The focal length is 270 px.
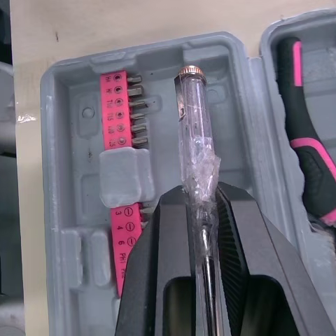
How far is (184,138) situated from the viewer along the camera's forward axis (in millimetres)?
106

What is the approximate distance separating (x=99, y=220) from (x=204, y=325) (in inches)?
3.74

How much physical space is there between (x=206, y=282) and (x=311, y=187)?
84 millimetres

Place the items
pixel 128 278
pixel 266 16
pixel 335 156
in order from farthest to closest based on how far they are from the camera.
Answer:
1. pixel 266 16
2. pixel 335 156
3. pixel 128 278

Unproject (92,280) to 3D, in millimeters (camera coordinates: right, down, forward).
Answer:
(-42, 62, 153)

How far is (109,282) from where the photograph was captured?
0.478 feet

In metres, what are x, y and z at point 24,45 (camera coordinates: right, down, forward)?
(-0.105, -0.089, 0.201)

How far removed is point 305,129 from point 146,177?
88 mm

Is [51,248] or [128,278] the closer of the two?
[128,278]

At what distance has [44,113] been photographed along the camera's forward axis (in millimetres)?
160

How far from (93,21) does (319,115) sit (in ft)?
0.531

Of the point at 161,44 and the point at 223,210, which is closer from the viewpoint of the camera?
the point at 223,210

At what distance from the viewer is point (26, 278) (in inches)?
6.67

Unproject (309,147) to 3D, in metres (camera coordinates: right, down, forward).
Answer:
(0.072, -0.011, 0.138)

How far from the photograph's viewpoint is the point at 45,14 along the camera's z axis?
20.3 cm

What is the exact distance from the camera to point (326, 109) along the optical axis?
14.9 cm

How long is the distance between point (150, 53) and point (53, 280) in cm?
13.8

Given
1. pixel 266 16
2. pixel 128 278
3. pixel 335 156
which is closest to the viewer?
pixel 128 278

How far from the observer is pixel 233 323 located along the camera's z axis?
67mm

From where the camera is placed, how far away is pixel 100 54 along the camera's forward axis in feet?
0.533

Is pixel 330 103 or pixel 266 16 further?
pixel 266 16

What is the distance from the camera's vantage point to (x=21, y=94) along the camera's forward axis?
0.632 ft

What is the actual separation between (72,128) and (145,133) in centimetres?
4.7
